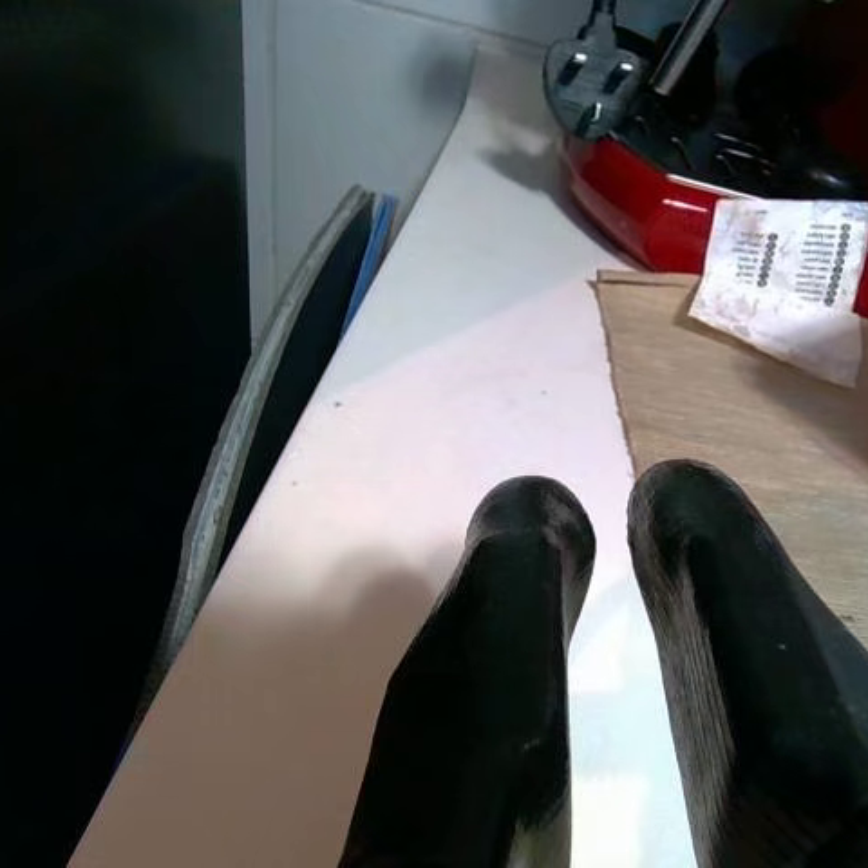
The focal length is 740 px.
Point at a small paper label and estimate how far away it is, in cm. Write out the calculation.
Location: (783, 279)
Edges: (702, 278), (855, 294)
Apparent size = sqrt((855 - 702)**2 + (294 - 278)**2) = 154 px
Actual size ~ 7.1 cm
Distance from the camera = focal length * actual size / apparent size = 740 * 7.1 / 154 = 34.1 cm
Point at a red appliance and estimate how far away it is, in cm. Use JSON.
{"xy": [811, 181], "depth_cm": 36.0}
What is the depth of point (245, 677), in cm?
15.2
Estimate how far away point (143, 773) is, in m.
0.13
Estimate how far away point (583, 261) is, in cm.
33.9
